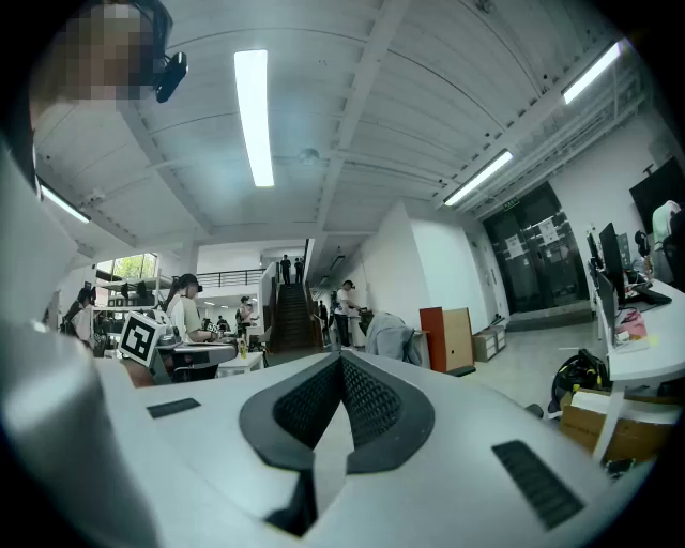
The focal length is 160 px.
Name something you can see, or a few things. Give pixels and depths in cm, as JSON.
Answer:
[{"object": "garment", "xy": [392, 338], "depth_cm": 49.9}]

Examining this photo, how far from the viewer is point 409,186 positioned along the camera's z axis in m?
2.403

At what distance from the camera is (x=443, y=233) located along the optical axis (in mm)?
2655

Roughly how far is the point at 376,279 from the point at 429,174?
2418 mm

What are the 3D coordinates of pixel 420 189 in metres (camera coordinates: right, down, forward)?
(1.429, -1.486, 2.498)

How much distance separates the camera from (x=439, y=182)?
2.305m

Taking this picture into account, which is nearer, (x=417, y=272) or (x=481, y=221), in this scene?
(x=417, y=272)

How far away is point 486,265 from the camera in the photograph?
3.107 m

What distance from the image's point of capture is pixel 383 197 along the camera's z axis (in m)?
2.634

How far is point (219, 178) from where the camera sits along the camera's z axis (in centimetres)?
164.1

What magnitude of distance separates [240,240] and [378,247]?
2.886 metres

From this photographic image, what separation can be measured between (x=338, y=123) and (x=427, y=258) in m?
2.184

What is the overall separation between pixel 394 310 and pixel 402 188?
2.265 m

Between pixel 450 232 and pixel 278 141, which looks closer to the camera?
pixel 278 141

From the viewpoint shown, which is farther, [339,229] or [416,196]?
[339,229]

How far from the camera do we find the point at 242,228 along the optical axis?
275.6 centimetres

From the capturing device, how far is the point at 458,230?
283.4 cm

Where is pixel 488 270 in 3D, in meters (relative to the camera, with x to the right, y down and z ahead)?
(3.582, -0.090, 3.068)
